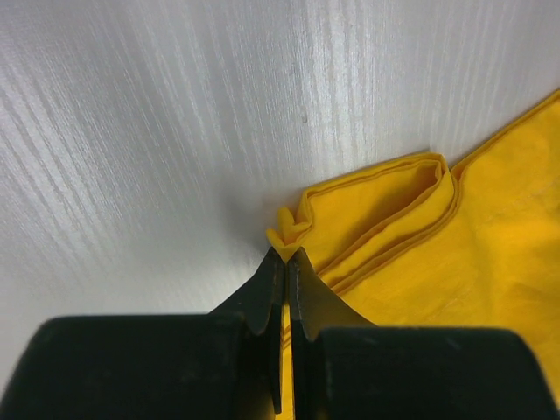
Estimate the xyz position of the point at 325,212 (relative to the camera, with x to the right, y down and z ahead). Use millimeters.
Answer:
(17, 1, 142)

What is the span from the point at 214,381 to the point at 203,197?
99 mm

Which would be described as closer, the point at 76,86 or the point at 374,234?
the point at 76,86

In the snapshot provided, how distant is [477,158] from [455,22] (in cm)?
6.0

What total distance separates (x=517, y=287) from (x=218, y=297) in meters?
0.174

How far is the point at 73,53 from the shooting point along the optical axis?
0.091m

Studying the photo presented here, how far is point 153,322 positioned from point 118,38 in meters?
0.088

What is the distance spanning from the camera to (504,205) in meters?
0.167

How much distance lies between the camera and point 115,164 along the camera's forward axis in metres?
0.110

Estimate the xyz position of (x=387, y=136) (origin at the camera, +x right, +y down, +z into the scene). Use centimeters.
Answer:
(4.0, -2.9, 13.2)

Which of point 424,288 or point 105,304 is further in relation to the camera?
point 424,288

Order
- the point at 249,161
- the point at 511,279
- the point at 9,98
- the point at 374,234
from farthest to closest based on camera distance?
the point at 511,279 > the point at 374,234 > the point at 249,161 > the point at 9,98

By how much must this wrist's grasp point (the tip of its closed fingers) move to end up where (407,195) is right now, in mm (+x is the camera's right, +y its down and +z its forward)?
(53, -26, 0)

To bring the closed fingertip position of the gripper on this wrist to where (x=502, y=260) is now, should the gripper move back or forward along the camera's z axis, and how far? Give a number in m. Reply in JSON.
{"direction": "forward", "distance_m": 0.038}

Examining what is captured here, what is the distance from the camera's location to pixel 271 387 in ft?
0.218

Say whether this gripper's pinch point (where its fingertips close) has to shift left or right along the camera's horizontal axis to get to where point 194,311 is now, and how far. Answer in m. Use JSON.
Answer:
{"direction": "left", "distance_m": 0.042}

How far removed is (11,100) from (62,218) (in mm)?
40

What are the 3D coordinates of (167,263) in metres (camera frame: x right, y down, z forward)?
(-0.047, 0.021, 0.137)

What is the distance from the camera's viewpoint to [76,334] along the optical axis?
1.31 inches

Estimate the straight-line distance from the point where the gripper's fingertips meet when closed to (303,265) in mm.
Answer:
32

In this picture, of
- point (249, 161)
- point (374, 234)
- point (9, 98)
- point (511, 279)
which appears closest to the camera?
point (9, 98)

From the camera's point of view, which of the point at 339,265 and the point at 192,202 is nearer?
the point at 192,202

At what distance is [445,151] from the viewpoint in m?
0.144

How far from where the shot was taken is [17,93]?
93 mm

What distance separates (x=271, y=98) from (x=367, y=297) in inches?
3.89

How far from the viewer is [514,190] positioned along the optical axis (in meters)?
0.164

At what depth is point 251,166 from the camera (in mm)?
124
